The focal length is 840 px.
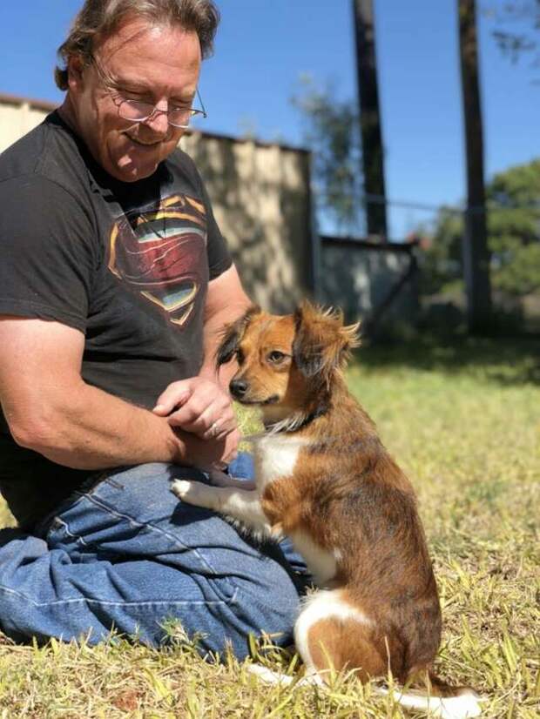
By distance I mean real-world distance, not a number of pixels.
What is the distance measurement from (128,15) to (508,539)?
9.76 feet

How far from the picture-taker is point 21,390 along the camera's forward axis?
8.88ft

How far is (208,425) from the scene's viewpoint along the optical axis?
9.91 feet

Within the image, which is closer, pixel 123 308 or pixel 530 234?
pixel 123 308

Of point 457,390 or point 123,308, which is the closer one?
point 123,308

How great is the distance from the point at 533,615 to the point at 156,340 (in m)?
1.80

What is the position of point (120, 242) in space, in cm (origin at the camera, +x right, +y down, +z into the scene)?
(-54, -42, 303)

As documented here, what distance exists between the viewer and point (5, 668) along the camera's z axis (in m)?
2.81

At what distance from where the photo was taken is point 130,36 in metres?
2.86

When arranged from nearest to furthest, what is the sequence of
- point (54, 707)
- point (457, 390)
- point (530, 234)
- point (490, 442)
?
point (54, 707), point (490, 442), point (457, 390), point (530, 234)

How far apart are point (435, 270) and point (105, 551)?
1546 centimetres

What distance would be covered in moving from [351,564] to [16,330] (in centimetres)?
133

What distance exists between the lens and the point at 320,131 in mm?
21156

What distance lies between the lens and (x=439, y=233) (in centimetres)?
1825

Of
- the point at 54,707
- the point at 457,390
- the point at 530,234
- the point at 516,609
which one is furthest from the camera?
the point at 530,234

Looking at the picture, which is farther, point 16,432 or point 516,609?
point 516,609

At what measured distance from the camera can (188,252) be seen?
3344 mm

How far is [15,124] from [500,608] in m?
9.16

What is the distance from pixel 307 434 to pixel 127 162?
1179 millimetres

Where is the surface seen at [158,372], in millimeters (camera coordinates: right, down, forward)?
(-418, 47, 3121)

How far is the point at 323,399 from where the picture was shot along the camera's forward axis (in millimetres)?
3041

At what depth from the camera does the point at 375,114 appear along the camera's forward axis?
58.7 ft

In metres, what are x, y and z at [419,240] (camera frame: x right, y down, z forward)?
(3.10, -2.47, 17.36)
